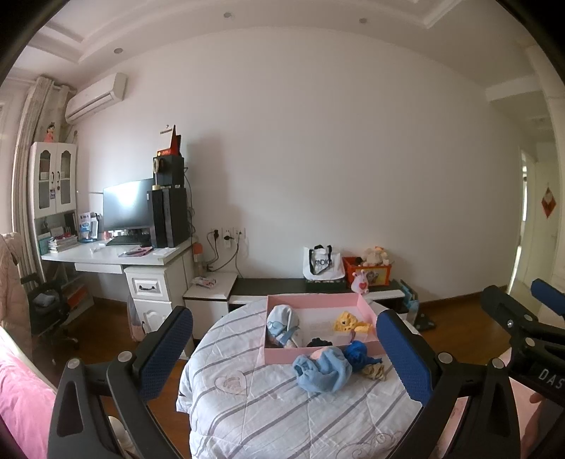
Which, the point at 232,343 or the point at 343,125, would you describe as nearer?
the point at 232,343

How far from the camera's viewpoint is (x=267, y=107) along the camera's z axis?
150.3 cm

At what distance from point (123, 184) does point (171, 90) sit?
3.124 feet

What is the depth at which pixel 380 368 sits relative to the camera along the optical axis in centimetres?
43.1

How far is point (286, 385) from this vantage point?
40.9 cm

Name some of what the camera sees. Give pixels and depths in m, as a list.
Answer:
- white desk (114, 257): 1.239 m
- low black bench (265, 286): 1.661 m
- white-blue plush (283, 323): 0.551 m
- pink box (320, 302): 0.733 m
- striped quilt (268, 410): 0.345 m
- yellow plush (348, 323): 0.582 m

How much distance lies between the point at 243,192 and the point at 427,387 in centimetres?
171.8

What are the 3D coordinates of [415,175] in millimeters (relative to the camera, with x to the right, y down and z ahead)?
(1108, -641, 1616)

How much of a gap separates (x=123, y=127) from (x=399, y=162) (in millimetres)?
2568

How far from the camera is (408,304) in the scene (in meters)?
1.509

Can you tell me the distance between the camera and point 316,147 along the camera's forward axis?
1.581m

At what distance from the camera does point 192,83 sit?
4.686 ft

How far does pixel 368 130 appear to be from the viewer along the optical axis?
5.046ft

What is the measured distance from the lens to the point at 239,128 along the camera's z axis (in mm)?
1544

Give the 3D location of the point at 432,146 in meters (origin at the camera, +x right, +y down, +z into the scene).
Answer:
(1.317, -0.934, 1.544)

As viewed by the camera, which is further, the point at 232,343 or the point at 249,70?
the point at 249,70

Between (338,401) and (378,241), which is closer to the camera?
(338,401)

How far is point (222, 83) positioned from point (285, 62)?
559mm
